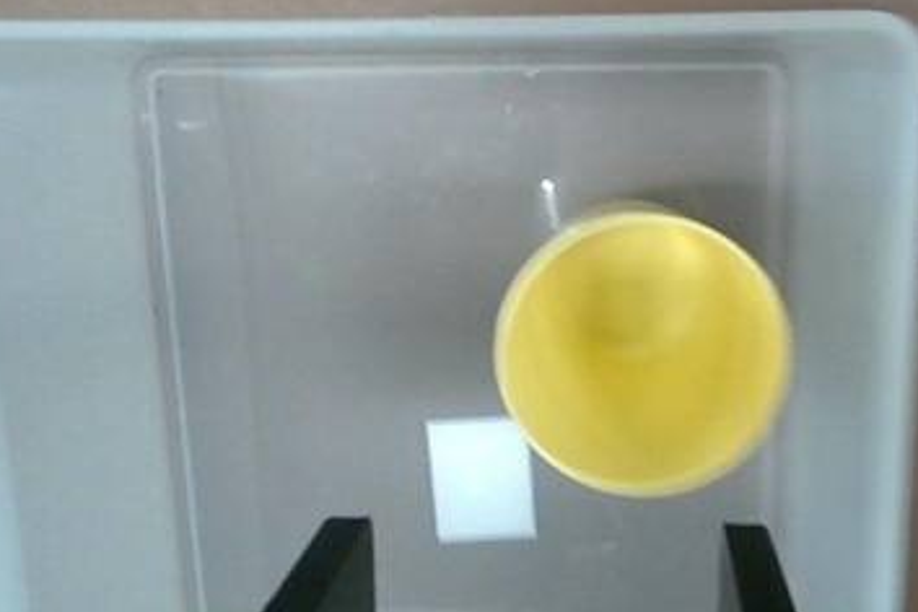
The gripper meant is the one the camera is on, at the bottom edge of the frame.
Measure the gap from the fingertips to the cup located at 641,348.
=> 18.6 centimeters in a straight line.
